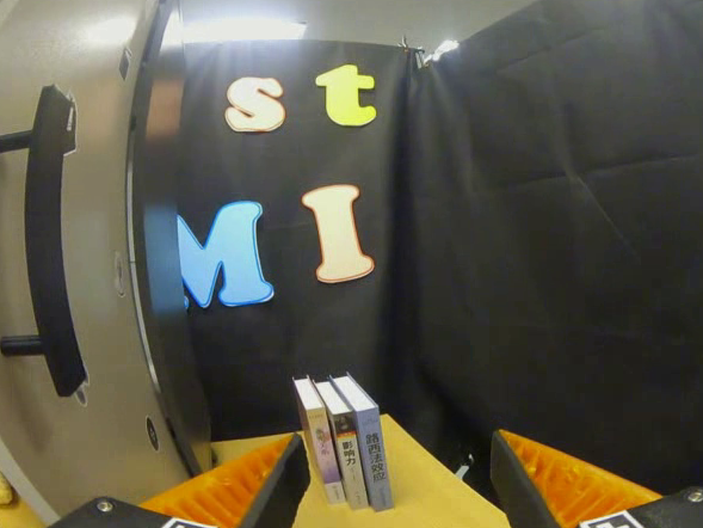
A string stretched from pixel <646, 163> to pixel <609, 140> would measure 10.2 cm.
From where the picture was taken, pixel <302, 215> is about 100.7 cm away.
From the lens, pixel <362, 252> is about 103.5 cm away.
Weighing pixel <609, 140> against pixel <257, 425> for camera distance, the nearer is pixel <609, 140>.
From the look of it, pixel <179, 428> is 41.8 cm from the camera.
